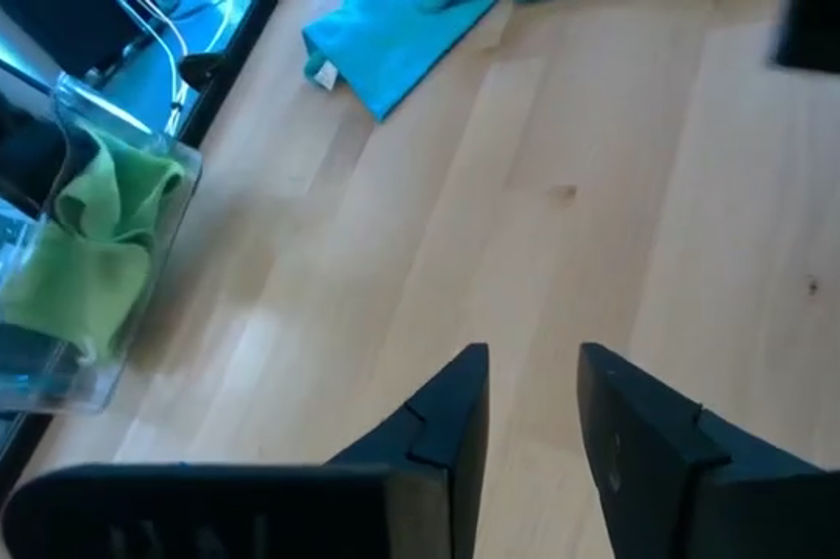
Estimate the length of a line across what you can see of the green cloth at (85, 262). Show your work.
Physical size ≈ 16.2 cm
Opposite edges: (51, 336), (138, 149)
Apparent size = sqrt((138 - 51)^2 + (336 - 149)^2) = 206 px
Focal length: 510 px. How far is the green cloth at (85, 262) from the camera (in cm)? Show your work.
Distance from the camera = focal length * physical size / apparent size = 510 * 16.2 / 206 = 40.1 cm
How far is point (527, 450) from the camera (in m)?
0.225
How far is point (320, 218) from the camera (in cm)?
38.2
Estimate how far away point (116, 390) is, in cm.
43.6
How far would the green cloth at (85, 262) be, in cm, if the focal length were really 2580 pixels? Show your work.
Distance from the camera = focal length * physical size / apparent size = 2580 * 16.2 / 206 = 202.9 cm
